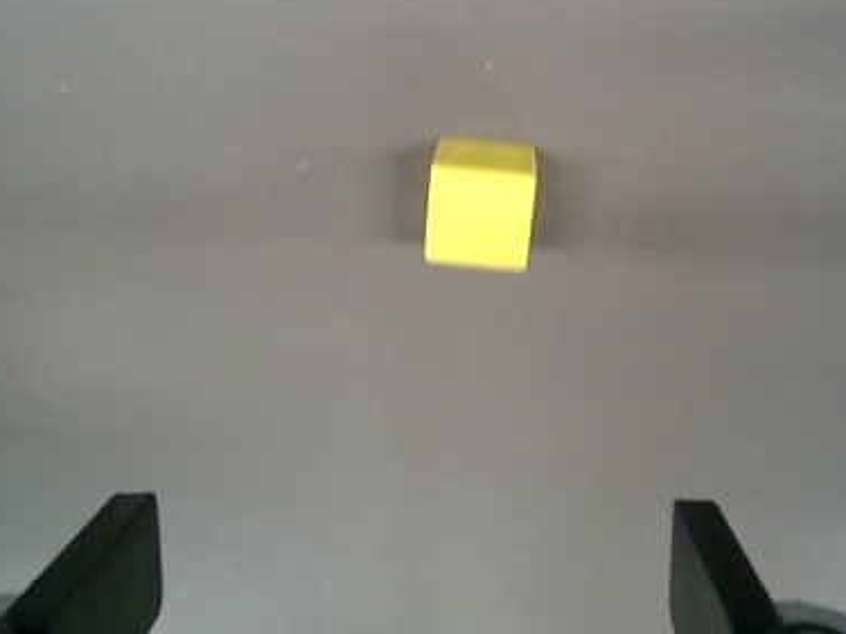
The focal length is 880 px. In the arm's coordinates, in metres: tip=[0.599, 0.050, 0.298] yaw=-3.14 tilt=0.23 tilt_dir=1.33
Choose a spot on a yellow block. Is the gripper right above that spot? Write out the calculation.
Yellow block: at (481, 204)
Going straight down, the gripper lands at: (487, 124)
Gap right in the picture ≈ 0.000 m
Gap up in the picture ≈ -0.027 m
Picture right, in the arm's axes = (cos(yaw), sin(yaw)) = (cos(-3.14), sin(-3.14)) = (-1.000, -0.002)
Picture up, in the arm's axes = (-sin(yaw), cos(yaw)) = (0.002, -1.000)
Move = gap right * picture right + gap up * picture up = 0.000 * (-1.000, -0.002) + (-0.027) * (0.002, -1.000) = (0.000, 0.027) m
New position = tip + move = (0.599, 0.050) + (0.000, 0.027) = (0.599, 0.077) m
Length of the move = sqrt(0.000^2 + 0.027^2) = 0.027 m
Lined up (within 0.02 m)? 0.027 >= 0.02, so no
